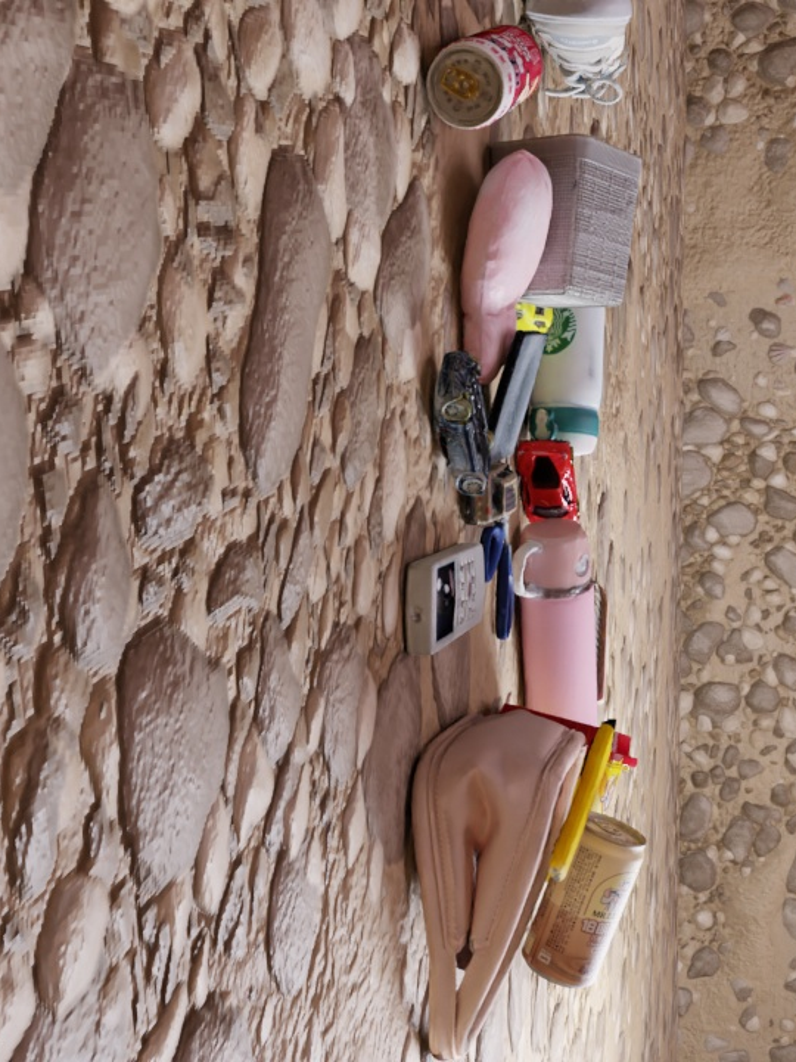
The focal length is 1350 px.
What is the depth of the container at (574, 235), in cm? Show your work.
Endpoints: (565, 134), (565, 308)
True size ≈ 13.1 cm
Size in the image = 308 - 134 = 174 px
Distance from the camera = focal length × true size / size in the image = 1350 × 13.1 / 174 = 101.6 cm
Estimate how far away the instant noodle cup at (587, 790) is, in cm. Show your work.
Endpoints: (507, 702), (559, 881)
True size ≈ 14.6 cm
Size in the image = √((559 - 507)² + (881 - 702)²) = 186 px
Distance from the camera = focal length × true size / size in the image = 1350 × 14.6 / 186 = 106.0 cm
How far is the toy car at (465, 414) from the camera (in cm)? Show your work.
Endpoints: (456, 350), (467, 497)
True size ≈ 9.6 cm
Size in the image = √((467 - 456)² + (497 - 350)²) = 147 px
Distance from the camera = focal length × true size / size in the image = 1350 × 9.6 / 147 = 88.2 cm
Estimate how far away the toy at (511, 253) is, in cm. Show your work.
Endpoints: (544, 163), (480, 378)
True size ≈ 15.6 cm
Size in the image = √((544 - 480)² + (378 - 163)²) = 224 px
Distance from the camera = focal length × true size / size in the image = 1350 × 15.6 / 224 = 94.0 cm
